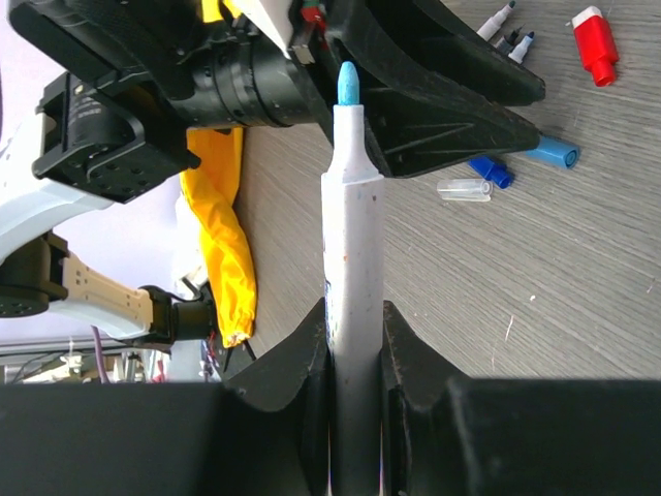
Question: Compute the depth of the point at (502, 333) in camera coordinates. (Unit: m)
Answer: Roughly 0.265 metres.

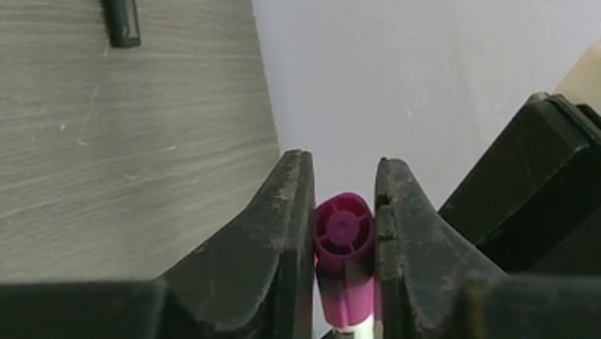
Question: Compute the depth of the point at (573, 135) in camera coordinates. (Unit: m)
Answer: Roughly 0.207 metres.

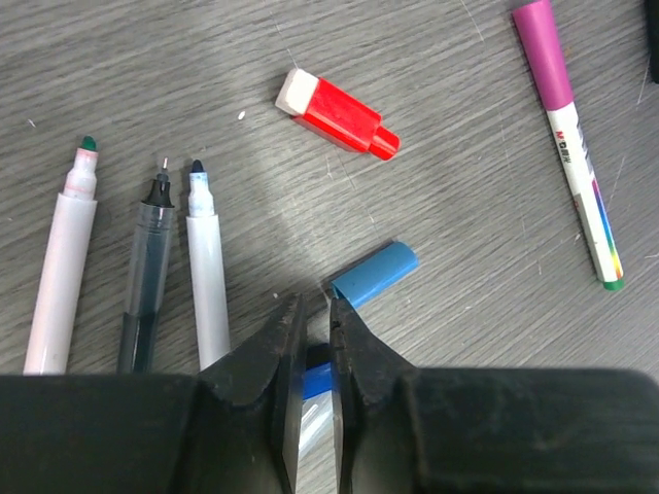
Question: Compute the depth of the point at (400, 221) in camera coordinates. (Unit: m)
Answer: Roughly 0.163 metres.

